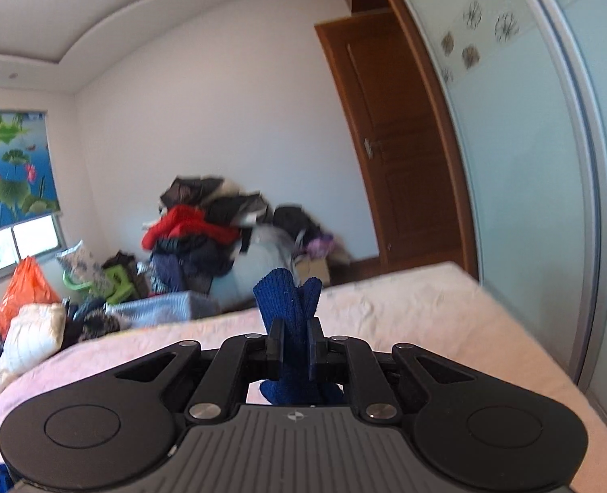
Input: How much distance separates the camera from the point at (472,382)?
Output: 62 mm
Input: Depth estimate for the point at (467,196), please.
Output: 1167 mm
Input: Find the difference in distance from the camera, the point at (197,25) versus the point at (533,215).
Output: 1414 mm
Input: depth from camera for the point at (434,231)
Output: 2302 mm
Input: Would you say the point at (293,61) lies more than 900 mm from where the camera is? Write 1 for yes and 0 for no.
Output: 1
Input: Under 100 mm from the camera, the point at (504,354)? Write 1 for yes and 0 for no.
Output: 0
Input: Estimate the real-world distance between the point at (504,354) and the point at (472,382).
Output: 362 mm
